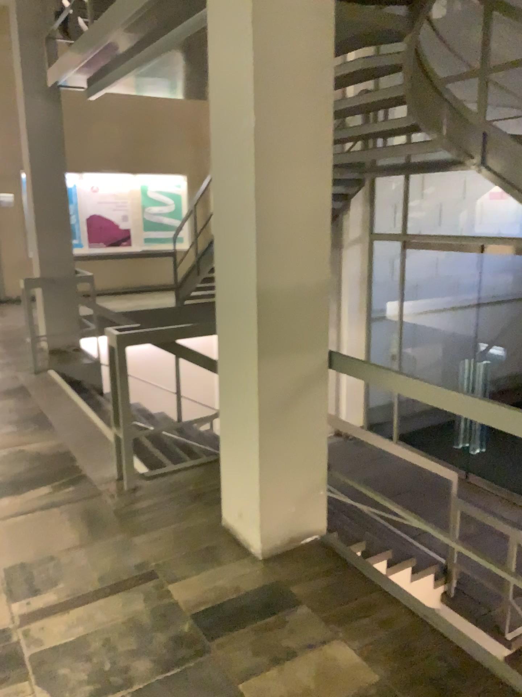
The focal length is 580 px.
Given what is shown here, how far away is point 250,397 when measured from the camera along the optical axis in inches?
98.3

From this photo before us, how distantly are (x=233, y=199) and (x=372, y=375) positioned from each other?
0.93 meters

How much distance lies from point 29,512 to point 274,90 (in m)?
2.36

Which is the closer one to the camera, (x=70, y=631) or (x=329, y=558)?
(x=70, y=631)

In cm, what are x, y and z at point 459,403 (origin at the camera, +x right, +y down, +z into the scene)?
(72, 22, 209)

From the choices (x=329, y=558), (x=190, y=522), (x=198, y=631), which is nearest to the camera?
(x=198, y=631)

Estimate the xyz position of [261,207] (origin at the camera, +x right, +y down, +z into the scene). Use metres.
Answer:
(0.00, -0.53, 2.28)

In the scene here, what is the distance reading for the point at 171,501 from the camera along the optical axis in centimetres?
310

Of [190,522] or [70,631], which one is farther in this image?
[190,522]

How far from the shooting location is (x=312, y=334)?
2531 millimetres

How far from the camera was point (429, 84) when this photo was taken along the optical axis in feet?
14.0

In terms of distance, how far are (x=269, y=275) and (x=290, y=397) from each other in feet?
1.80

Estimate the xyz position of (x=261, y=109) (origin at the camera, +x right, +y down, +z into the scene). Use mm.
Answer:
(4, -882, 2211)

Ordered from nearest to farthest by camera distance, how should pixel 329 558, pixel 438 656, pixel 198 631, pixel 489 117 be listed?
pixel 438 656 < pixel 198 631 < pixel 329 558 < pixel 489 117

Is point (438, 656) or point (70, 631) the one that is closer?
point (438, 656)

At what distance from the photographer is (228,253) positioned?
99.1 inches

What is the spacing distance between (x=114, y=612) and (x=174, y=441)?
5.56ft

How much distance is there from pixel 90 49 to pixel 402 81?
7.67 ft

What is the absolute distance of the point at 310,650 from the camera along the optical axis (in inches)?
80.4

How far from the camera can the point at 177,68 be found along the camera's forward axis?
4273mm

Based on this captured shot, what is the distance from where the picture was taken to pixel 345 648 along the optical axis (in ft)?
6.73

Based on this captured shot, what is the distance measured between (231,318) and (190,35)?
2.06 meters

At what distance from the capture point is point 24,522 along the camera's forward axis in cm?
290
